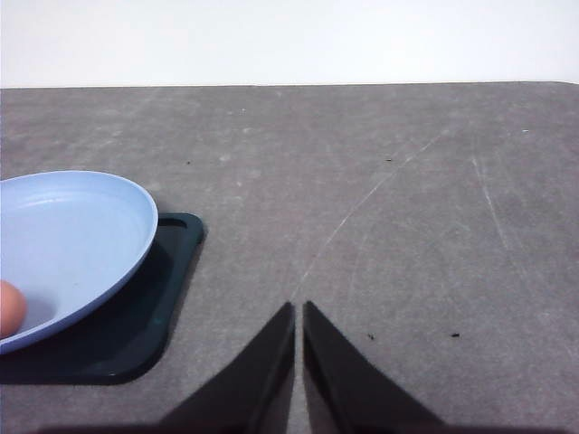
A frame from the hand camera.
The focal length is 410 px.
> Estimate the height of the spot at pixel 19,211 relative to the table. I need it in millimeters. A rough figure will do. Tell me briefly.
It's 17 millimeters up.
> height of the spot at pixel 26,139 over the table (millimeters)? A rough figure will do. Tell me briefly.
It's 0 millimeters up.
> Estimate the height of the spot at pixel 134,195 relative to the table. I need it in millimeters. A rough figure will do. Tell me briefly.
Its height is 30 millimeters.
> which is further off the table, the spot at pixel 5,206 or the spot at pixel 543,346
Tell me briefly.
The spot at pixel 5,206 is higher.
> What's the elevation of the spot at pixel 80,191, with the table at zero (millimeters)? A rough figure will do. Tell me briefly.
It's 23 millimeters up.
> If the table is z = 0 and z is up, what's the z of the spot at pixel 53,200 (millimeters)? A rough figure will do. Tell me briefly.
It's 18 millimeters up.
